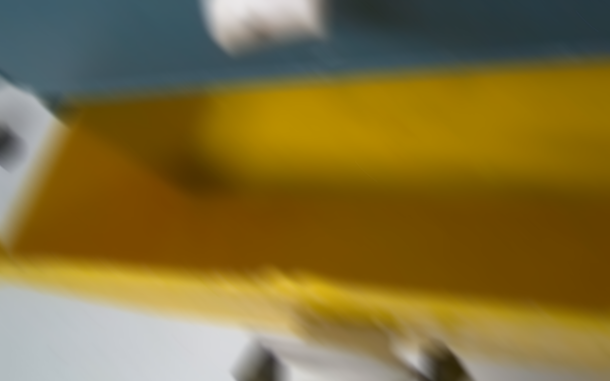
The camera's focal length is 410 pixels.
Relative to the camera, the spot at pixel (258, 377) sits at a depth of 3.5 inches.
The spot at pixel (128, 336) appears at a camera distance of 10.3 inches.
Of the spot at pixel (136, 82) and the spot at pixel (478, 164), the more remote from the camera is the spot at pixel (478, 164).
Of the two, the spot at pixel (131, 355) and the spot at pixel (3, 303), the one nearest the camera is the spot at pixel (131, 355).
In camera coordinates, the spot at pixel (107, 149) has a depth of 5.9 inches.
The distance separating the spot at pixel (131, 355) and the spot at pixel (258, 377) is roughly 7.7 inches.
